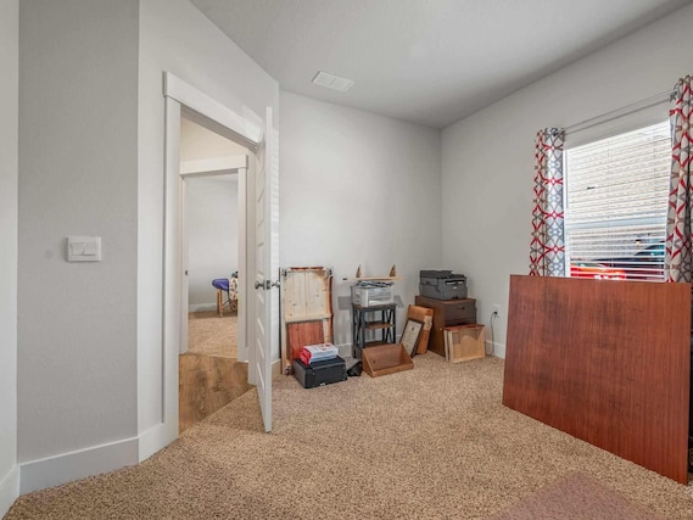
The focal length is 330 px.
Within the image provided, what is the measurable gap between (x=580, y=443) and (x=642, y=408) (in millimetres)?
374

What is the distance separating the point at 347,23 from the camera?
7.21 ft

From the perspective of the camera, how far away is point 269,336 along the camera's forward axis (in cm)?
199

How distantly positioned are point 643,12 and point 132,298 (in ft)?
11.3

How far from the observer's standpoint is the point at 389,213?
3676 millimetres

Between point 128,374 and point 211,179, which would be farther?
point 211,179

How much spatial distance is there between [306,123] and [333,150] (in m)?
0.36

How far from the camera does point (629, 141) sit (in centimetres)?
227

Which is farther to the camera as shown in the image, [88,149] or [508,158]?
[508,158]

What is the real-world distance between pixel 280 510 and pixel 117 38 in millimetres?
2283

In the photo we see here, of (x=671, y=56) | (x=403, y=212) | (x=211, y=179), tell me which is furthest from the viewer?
(x=211, y=179)

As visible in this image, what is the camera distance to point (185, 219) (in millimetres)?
3641

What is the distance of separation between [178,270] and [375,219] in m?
2.15

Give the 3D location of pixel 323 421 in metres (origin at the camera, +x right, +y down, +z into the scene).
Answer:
(-0.14, 1.01, 2.07)

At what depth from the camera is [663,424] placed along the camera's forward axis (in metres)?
1.48

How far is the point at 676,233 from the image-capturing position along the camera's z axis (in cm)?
187

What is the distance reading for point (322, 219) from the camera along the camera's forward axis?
130 inches

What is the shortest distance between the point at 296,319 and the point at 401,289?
4.23 feet

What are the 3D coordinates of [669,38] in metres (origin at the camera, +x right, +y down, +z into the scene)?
(2.09, -1.43, 2.02)

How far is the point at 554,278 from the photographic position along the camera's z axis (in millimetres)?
2030

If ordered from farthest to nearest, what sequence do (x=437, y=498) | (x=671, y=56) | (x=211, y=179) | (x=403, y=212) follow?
(x=211, y=179), (x=403, y=212), (x=671, y=56), (x=437, y=498)

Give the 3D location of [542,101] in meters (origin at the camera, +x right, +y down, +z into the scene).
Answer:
(1.73, -1.40, 2.81)
